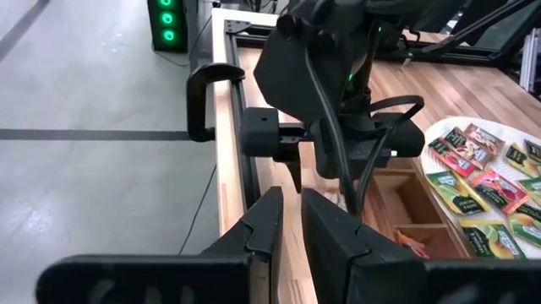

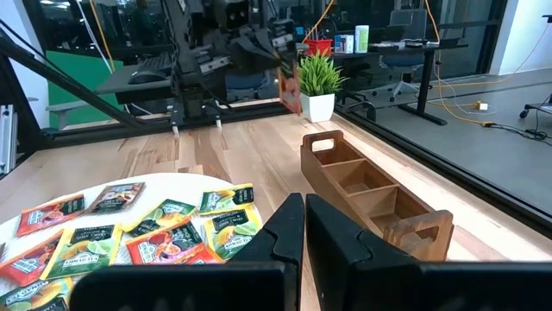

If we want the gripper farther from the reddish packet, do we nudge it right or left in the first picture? left
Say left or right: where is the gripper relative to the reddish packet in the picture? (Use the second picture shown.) right
